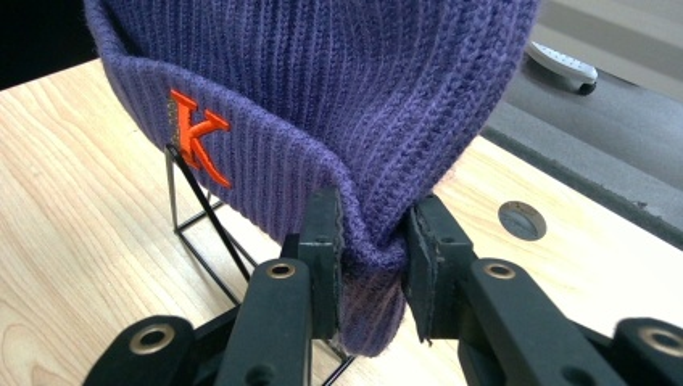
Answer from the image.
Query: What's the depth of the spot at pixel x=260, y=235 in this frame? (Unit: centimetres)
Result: Looks like 32.6 cm.
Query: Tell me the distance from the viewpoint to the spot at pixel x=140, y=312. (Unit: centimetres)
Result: It's about 27.5 cm away.
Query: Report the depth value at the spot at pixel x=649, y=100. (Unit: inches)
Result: Approximately 59.8 in.
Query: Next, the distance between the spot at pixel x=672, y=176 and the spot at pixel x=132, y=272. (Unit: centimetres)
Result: Around 164.9 cm, point to point.
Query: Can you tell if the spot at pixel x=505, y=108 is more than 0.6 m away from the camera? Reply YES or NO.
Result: YES
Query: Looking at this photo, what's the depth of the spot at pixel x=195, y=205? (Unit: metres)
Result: Around 0.341 m.
